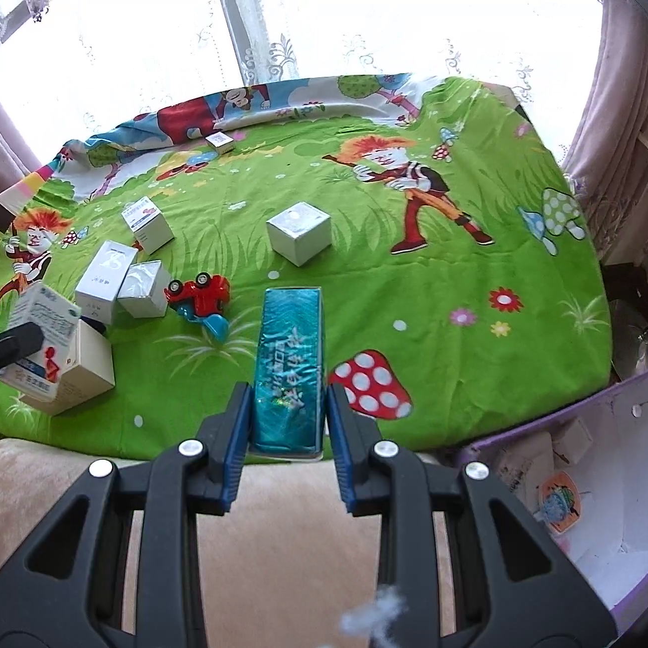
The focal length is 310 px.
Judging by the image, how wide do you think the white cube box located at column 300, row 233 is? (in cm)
6.1 cm
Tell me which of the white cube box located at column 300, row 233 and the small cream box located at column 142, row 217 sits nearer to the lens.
The white cube box
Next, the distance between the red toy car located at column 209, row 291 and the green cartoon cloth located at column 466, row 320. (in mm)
214 mm
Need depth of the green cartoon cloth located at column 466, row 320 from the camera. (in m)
0.223 m
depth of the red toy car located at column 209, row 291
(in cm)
24.7 cm
